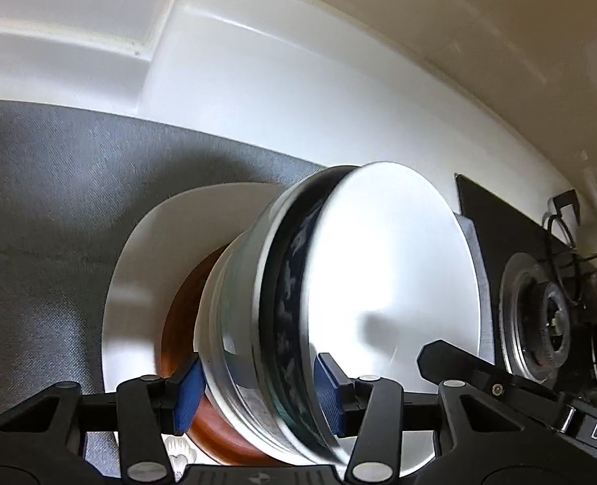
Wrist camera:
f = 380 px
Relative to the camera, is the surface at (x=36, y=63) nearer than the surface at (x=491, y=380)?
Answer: no
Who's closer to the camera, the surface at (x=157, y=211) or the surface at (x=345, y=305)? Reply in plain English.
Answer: Of the surface at (x=157, y=211) and the surface at (x=345, y=305), the camera is closer to the surface at (x=345, y=305).
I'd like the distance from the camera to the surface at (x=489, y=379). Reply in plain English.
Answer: From the viewpoint of this photo, the surface at (x=489, y=379) is 15.3 centimetres away.
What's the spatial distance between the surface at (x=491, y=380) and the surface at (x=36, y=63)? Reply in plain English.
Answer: In the real scene, the surface at (x=491, y=380) and the surface at (x=36, y=63) are separated by 32.2 centimetres, point to point.
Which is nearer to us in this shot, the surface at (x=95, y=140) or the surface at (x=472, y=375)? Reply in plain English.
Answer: Of the two, the surface at (x=95, y=140) and the surface at (x=472, y=375), the one nearest the camera is the surface at (x=472, y=375).
